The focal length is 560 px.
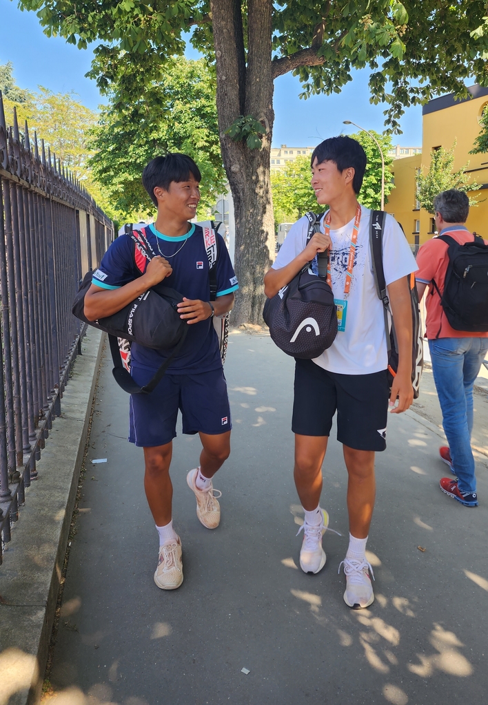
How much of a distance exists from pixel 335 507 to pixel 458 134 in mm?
35156

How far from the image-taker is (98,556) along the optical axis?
301cm

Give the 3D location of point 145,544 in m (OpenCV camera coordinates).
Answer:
(-0.55, 1.07, 3.14)

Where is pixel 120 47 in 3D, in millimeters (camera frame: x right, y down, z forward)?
(-1872, -4614, 8547)

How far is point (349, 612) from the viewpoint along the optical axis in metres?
2.61

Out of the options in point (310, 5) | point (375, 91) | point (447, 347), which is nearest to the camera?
point (447, 347)

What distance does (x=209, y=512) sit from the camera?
3.33 m

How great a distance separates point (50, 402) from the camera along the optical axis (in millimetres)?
4109

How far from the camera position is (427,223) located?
3775 centimetres

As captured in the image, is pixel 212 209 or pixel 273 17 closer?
pixel 273 17

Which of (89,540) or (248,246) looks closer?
(89,540)

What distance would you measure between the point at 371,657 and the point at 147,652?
924mm

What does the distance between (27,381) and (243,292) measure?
22.6 feet

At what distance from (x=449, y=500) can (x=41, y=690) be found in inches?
105

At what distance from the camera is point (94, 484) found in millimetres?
3906

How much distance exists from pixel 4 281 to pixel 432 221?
37.5 meters

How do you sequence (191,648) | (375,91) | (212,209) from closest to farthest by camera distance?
1. (191,648)
2. (375,91)
3. (212,209)

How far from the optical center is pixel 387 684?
2.19 meters

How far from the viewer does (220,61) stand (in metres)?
9.20

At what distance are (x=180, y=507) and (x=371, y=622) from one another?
1461 millimetres

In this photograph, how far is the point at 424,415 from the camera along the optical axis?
5.81 meters

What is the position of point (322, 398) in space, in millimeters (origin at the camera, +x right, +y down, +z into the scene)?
(377, 224, 2723)

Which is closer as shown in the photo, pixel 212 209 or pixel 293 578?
pixel 293 578
